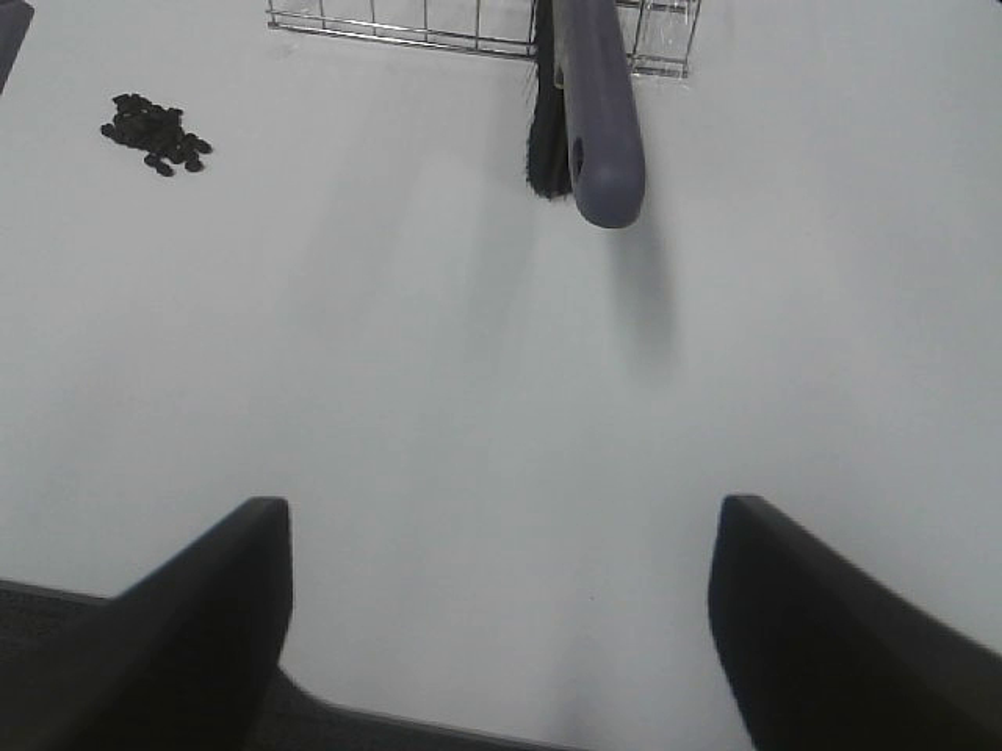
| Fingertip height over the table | 9 inches |
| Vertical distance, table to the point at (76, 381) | 0 inches |
